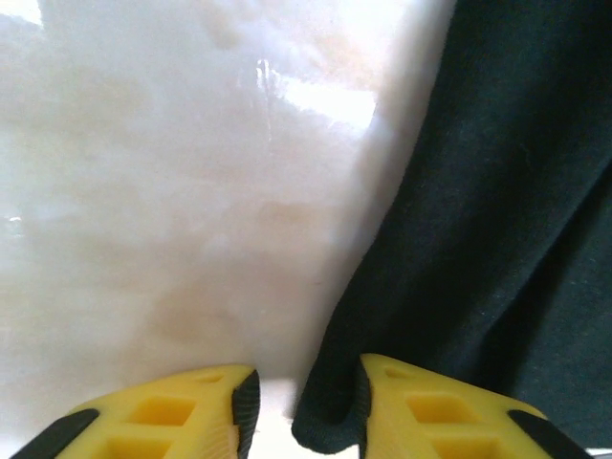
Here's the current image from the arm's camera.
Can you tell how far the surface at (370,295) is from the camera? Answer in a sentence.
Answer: The surface at (370,295) is at a depth of 7.9 centimeters.
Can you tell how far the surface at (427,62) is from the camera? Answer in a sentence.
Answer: The surface at (427,62) is at a depth of 6.5 centimeters.
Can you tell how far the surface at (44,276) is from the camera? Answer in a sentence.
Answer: The surface at (44,276) is at a depth of 6.1 centimeters.
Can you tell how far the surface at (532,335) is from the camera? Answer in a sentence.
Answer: The surface at (532,335) is at a depth of 9.3 centimeters.
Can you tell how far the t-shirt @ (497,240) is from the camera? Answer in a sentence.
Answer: The t-shirt @ (497,240) is at a depth of 7.8 centimeters.
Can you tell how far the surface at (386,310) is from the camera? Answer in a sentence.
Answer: The surface at (386,310) is at a depth of 8.1 centimeters.
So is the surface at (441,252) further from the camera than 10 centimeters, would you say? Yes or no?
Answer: No.
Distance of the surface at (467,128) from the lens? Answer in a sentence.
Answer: The distance between the lens and the surface at (467,128) is 7.0 centimeters.
